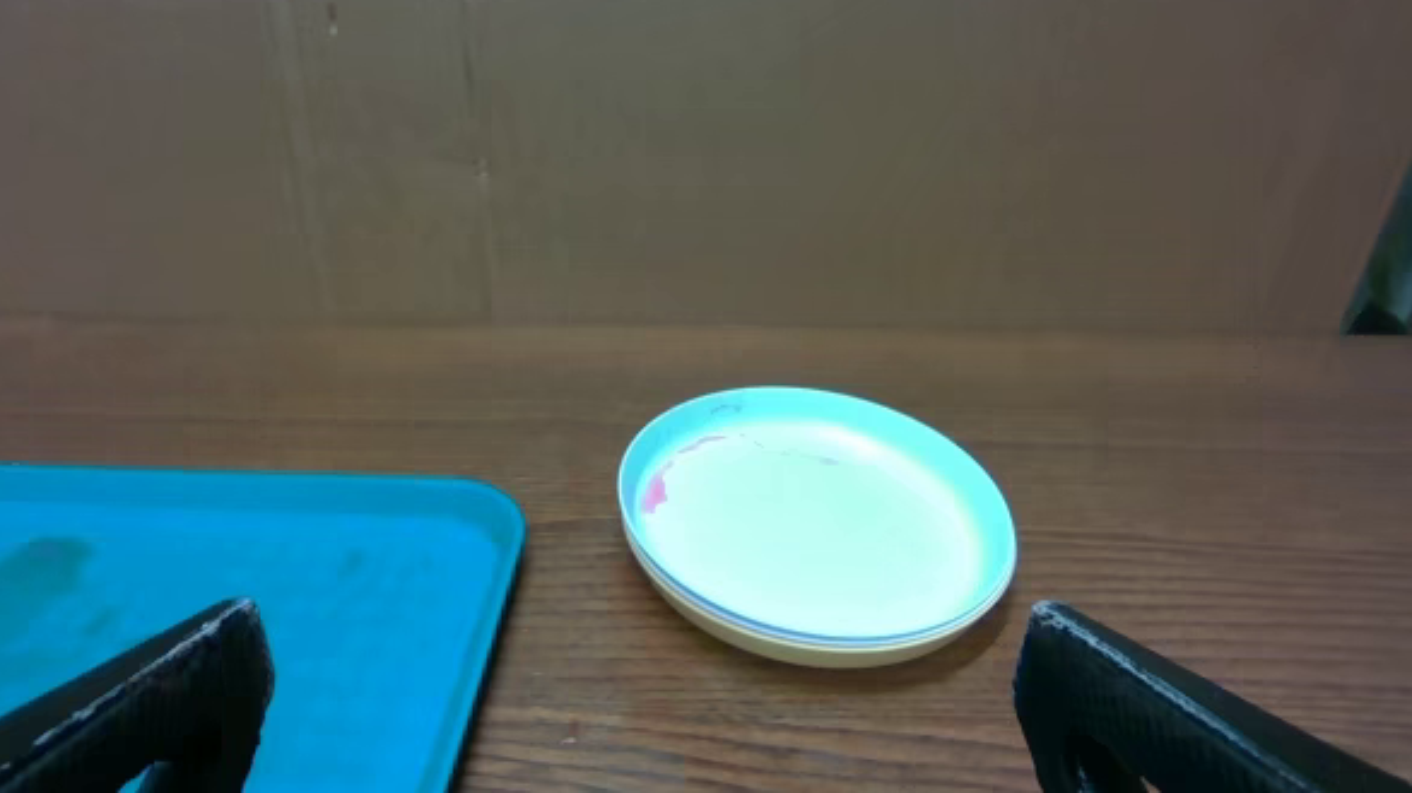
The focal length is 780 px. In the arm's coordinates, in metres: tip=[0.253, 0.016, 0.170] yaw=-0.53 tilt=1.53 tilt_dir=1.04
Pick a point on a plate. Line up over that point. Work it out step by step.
Plate: pixel (820, 526)
Where the gripper would land: below the picture
Gap right in the picture ≈ 0.084 m
Gap up in the picture ≈ 0.242 m
Picture right, in the arm's axes = (cos(yaw), sin(yaw)) = (cos(-0.53), sin(-0.53)) = (0.863, -0.506)
Picture up, in the arm's axes = (-sin(yaw), cos(yaw)) = (0.506, 0.863)
Move = gap right · picture right + gap up · picture up = 0.084 · (0.863, -0.506) + 0.242 · (0.506, 0.863) = (0.195, 0.166) m
Target = tip + move = (0.253, 0.016) + (0.195, 0.166) = (0.448, 0.182) m
Length of the move = √(0.195² + 0.166²) = 0.256 m
Lined up before moving (within 0.02 m)? 0.256 ≥ 0.02, so no
